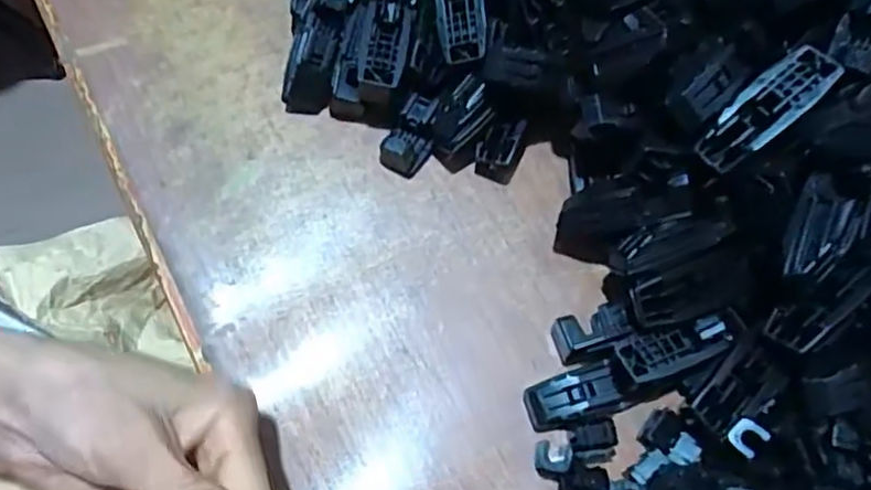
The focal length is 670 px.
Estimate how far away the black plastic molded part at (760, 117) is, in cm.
24.9
